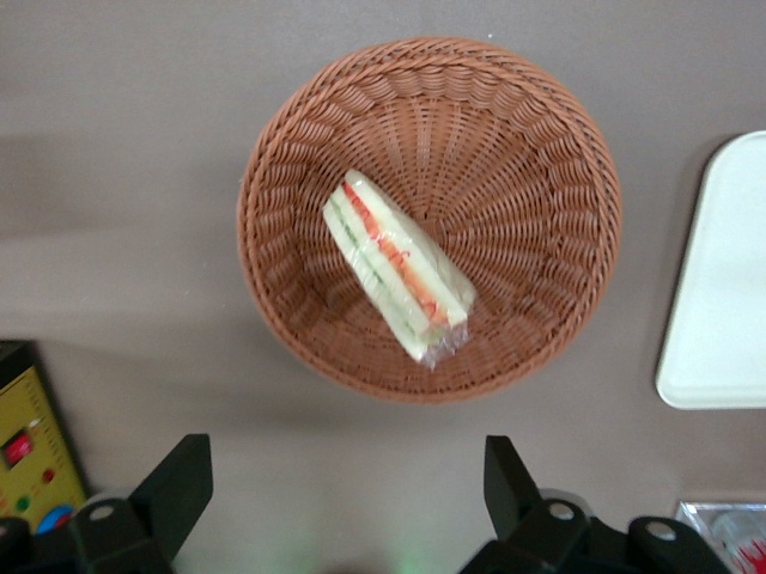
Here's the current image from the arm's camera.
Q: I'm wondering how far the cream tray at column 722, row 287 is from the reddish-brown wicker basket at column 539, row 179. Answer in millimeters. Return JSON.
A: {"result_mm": 208}
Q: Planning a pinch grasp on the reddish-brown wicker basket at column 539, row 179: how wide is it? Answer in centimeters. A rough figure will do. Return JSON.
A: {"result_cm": 29}
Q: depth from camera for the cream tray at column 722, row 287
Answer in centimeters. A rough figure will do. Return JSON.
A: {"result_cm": 42}
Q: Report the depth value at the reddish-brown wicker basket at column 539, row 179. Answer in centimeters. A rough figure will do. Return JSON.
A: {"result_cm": 37}
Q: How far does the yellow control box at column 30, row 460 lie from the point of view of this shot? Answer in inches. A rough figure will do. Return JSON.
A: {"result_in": 18}
